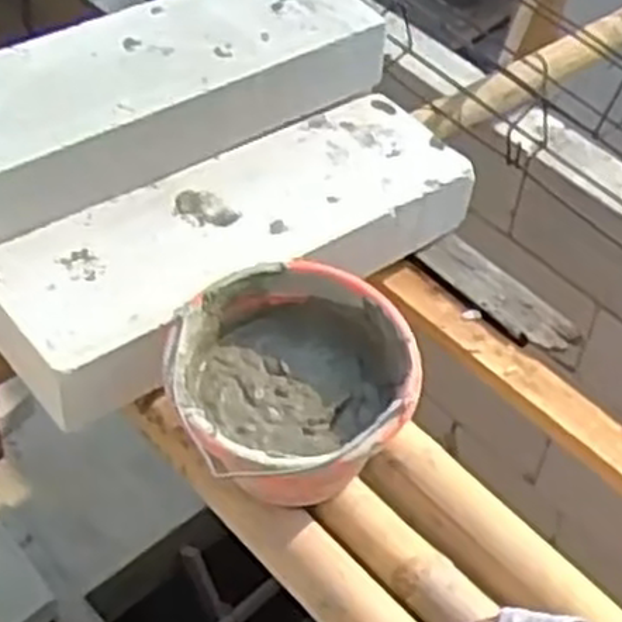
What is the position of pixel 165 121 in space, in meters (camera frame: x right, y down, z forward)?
(-0.161, -0.210, 1.134)

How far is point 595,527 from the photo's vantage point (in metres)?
1.99

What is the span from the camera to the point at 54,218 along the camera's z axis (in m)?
1.11

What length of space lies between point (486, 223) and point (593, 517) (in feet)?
2.22

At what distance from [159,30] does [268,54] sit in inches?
5.35

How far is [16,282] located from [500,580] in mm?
577

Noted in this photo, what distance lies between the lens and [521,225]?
1.62m

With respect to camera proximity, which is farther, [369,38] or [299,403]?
[369,38]

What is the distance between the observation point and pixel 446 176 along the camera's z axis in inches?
48.36

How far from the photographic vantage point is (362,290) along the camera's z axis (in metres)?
1.03

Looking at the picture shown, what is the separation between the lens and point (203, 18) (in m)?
1.25

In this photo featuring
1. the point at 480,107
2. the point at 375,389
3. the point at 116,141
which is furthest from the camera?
the point at 480,107

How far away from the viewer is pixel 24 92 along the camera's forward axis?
1128 mm

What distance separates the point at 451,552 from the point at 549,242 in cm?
71.1

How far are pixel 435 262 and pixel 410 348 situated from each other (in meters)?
0.34

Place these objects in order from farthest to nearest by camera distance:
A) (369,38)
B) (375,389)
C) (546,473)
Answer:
1. (546,473)
2. (369,38)
3. (375,389)

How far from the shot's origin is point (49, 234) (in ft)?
3.62

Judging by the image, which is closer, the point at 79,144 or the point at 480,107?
the point at 79,144

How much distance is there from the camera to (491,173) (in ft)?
5.10

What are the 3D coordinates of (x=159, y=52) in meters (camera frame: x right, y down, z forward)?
(-0.177, -0.303, 1.201)

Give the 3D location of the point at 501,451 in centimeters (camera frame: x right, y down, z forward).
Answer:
(40.1, 29.4, 211.2)

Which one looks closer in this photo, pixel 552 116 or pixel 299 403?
pixel 299 403

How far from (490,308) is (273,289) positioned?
0.33m
